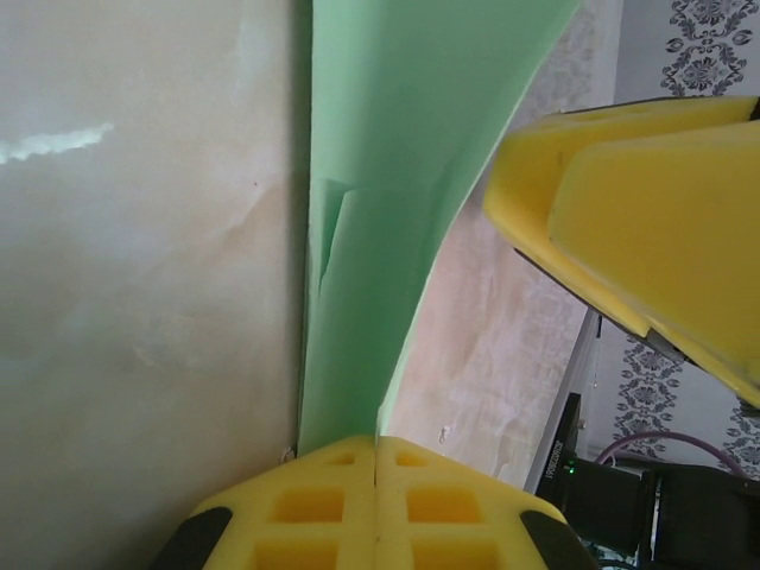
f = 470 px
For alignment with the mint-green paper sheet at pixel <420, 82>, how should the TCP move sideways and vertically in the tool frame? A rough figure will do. 0 in to the right; 3 in up
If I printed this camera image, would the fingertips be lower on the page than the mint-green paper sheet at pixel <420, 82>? yes
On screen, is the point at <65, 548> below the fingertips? yes
